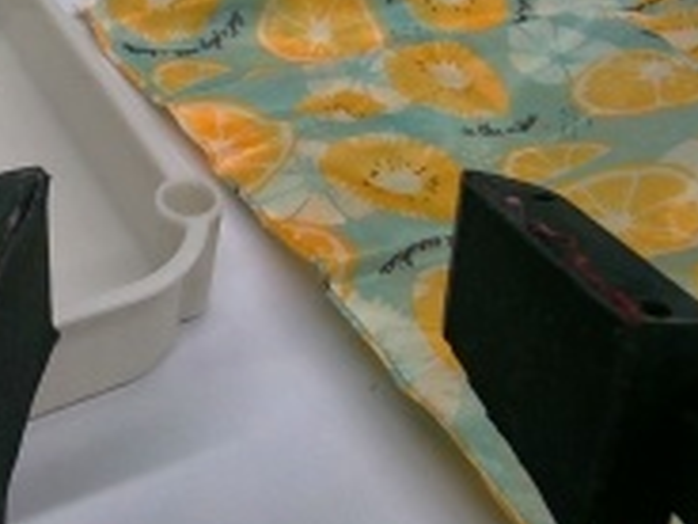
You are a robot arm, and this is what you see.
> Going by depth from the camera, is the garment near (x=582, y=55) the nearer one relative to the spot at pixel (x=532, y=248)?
no
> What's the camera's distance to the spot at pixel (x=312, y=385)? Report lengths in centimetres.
21.0 centimetres
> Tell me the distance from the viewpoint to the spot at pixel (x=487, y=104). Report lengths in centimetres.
29.4 centimetres
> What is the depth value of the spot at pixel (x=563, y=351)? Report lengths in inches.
3.4 inches
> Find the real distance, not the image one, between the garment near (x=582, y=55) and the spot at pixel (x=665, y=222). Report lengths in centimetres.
9.7 centimetres
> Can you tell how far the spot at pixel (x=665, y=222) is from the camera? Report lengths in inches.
10.0 inches
